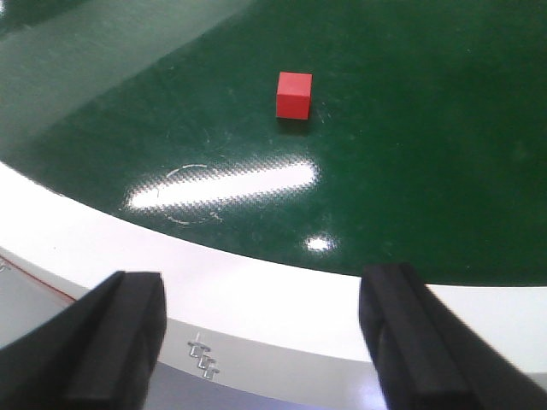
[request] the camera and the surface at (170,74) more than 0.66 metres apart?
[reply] no
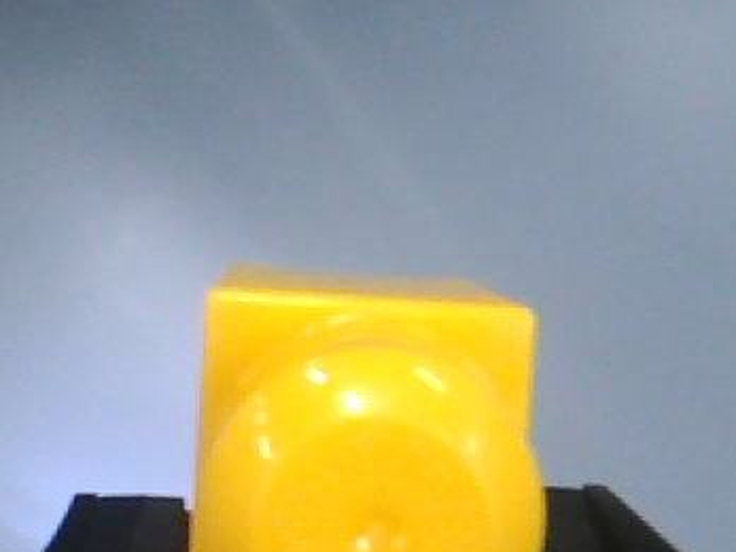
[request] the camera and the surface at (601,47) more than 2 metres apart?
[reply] no
